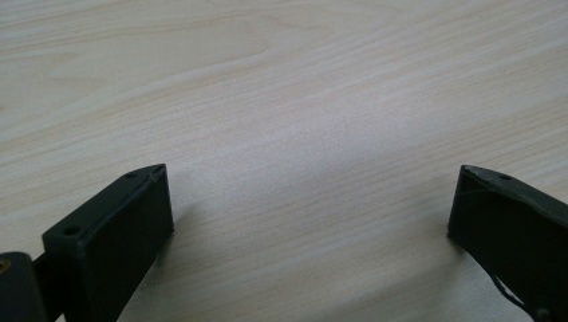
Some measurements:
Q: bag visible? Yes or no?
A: no
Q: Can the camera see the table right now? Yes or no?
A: yes
